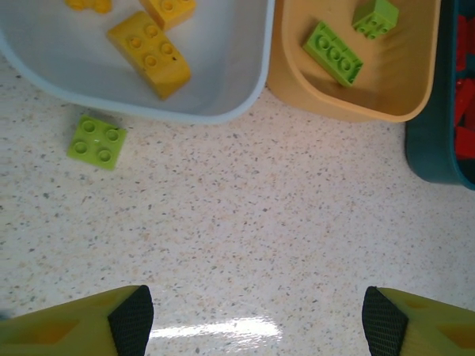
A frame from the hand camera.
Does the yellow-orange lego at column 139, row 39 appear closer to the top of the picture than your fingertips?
yes

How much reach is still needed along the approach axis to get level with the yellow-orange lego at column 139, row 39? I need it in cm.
18.2 centimeters

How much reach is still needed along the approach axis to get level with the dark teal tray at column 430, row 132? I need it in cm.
25.1 centimeters

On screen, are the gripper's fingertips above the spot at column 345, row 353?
yes

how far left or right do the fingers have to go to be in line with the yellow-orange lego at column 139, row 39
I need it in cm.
left 8.8 centimeters

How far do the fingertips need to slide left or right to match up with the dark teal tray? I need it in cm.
right 18.1 centimeters

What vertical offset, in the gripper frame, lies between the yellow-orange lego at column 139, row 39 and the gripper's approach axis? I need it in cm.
up 6.9 centimeters

